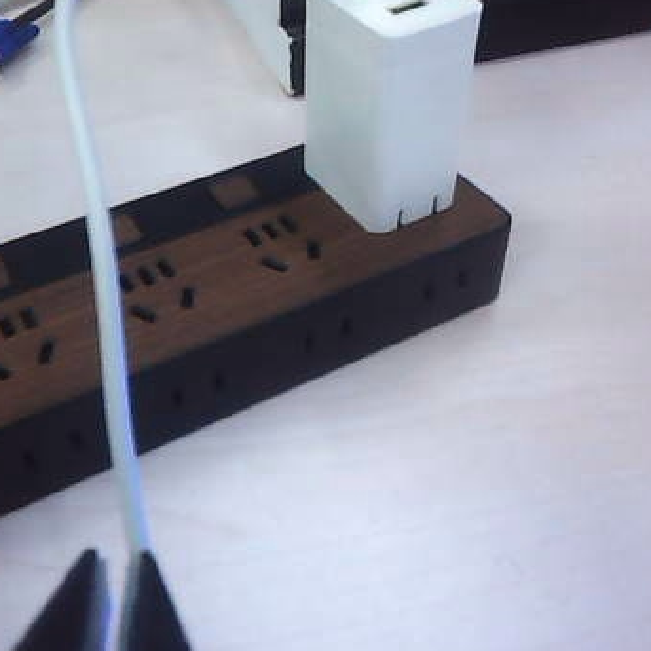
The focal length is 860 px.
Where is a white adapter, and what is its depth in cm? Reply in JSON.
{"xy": [390, 50], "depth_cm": 22.4}
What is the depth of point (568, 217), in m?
0.312
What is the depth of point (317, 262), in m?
0.253
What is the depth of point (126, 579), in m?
0.214
